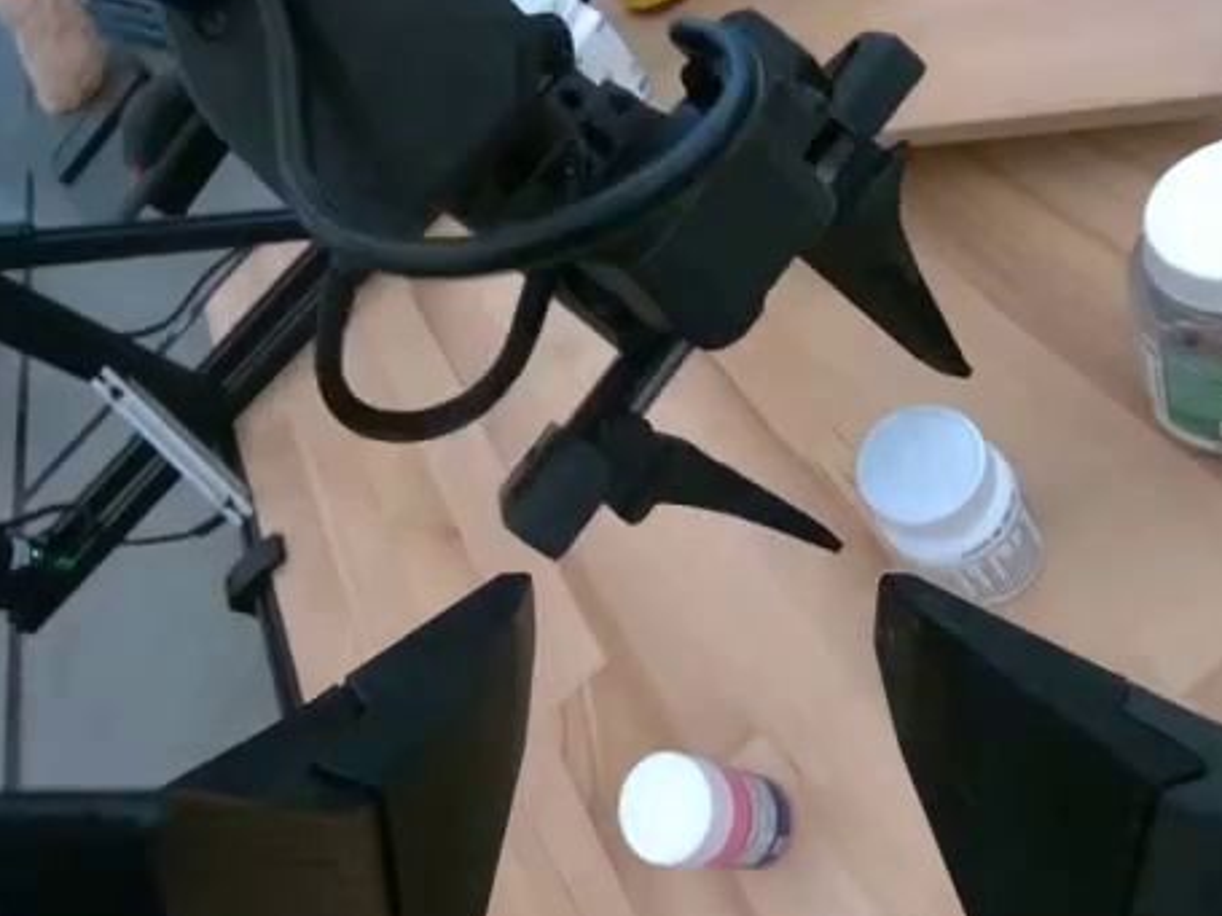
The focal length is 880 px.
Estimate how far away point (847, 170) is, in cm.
24.8
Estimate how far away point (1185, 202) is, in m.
0.25
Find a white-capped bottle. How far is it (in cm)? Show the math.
Location: (938, 495)
Opposite edges: (881, 537), (1015, 475)
Apparent span = √((1015 − 881)² + (537 − 475)²) = 148 px
Physical span ≈ 4.9 cm
Distance from the camera = focal length × physical span ÷ apparent span = 880 × 4.9 ÷ 148 = 29.1 cm
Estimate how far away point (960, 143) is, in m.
0.45
